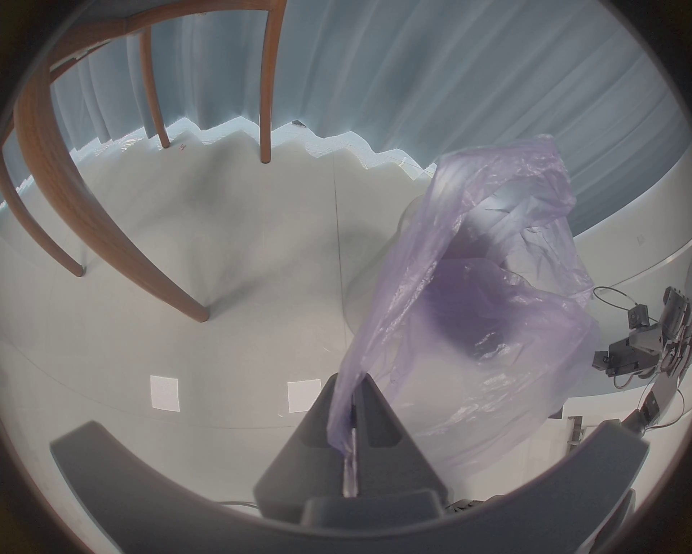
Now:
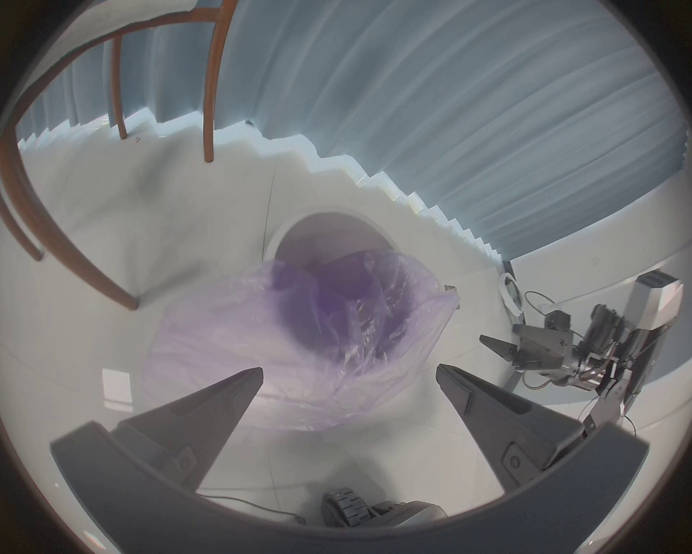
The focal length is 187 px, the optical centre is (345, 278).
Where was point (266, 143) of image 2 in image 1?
[319, 142]
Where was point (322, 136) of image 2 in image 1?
[375, 131]
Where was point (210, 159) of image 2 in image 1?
[266, 160]
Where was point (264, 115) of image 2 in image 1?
[315, 113]
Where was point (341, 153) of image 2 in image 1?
[393, 146]
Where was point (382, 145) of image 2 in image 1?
[435, 136]
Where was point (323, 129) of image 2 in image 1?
[375, 123]
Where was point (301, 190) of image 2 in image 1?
[362, 186]
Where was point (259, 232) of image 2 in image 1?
[331, 231]
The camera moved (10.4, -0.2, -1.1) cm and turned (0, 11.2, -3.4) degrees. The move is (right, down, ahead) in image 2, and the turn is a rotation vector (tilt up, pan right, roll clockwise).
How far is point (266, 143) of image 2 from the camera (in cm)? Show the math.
In image 1: (319, 142)
Lens distortion: too large to triangulate
Depth ≈ 53.1 cm
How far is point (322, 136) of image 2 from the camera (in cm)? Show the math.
In image 1: (375, 131)
Lens distortion: too large to triangulate
Depth ≈ 54.0 cm
